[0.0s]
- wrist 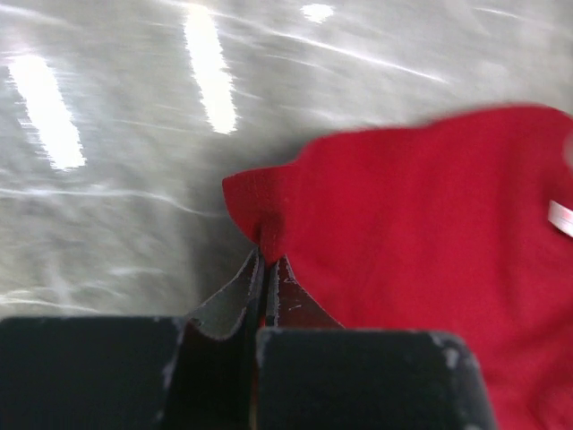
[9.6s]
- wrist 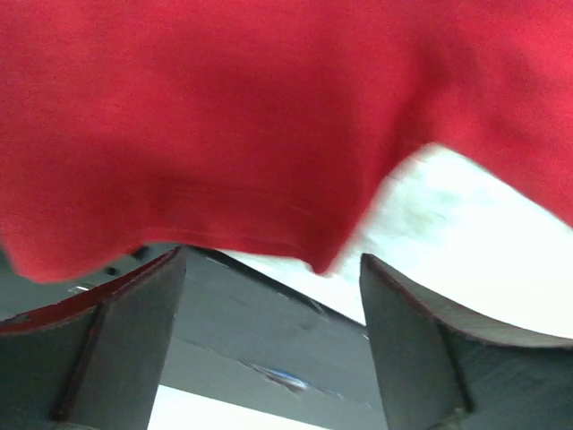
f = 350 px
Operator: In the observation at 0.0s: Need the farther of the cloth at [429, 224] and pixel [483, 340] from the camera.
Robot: pixel [483, 340]
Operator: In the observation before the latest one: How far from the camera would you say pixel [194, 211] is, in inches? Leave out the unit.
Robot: 7.9
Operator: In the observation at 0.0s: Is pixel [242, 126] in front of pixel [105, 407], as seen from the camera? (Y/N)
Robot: N.
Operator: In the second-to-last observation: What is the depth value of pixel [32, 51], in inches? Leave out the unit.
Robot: 6.2
